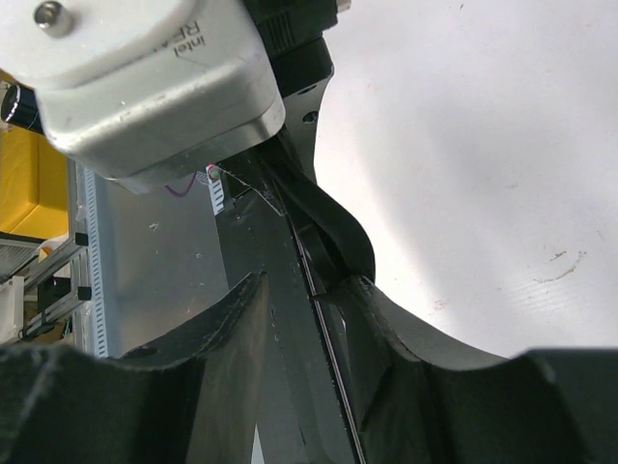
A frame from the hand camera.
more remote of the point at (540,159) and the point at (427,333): the point at (540,159)
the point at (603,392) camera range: 3.1 cm
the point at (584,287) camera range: 32.3 cm
